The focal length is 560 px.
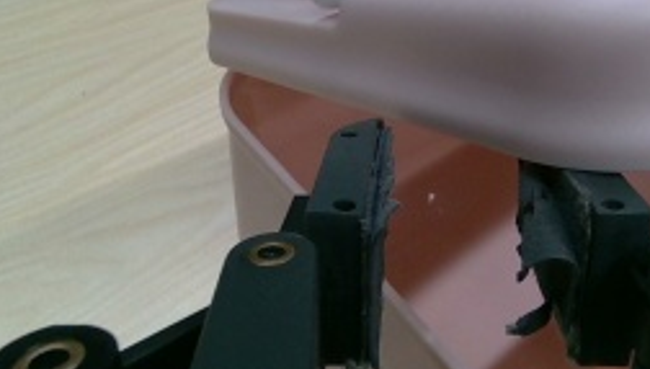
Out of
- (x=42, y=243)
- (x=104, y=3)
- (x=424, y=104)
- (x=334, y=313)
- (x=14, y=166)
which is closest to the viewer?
(x=334, y=313)

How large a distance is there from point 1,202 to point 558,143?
0.295 meters

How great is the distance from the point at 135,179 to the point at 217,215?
50mm

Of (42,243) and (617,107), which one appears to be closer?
(617,107)

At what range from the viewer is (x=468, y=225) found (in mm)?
311

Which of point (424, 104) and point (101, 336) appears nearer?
point (101, 336)

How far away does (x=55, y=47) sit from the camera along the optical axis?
38.1cm

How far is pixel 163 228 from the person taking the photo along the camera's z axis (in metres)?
0.300

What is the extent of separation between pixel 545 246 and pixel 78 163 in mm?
293

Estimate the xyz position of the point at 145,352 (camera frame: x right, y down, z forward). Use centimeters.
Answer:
(-2.0, 1.9, 7.0)

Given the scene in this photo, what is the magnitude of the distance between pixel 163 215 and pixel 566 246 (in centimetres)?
25.5

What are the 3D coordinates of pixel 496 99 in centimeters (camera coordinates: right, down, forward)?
(2.8, -1.4, 8.9)

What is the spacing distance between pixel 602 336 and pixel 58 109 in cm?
33.8

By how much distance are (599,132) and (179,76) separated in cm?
32.9

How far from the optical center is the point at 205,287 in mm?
281

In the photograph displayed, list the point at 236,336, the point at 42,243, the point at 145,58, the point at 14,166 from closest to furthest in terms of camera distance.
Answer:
1. the point at 236,336
2. the point at 42,243
3. the point at 14,166
4. the point at 145,58

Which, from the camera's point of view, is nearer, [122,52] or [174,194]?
[174,194]

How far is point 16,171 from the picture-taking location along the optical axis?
1.039 ft

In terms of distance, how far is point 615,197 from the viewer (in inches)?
2.90

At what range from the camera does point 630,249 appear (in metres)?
0.071

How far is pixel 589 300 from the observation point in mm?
74

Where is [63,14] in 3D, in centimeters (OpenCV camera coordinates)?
(-17.7, -11.7, 40.3)

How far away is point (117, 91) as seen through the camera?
1.179 feet
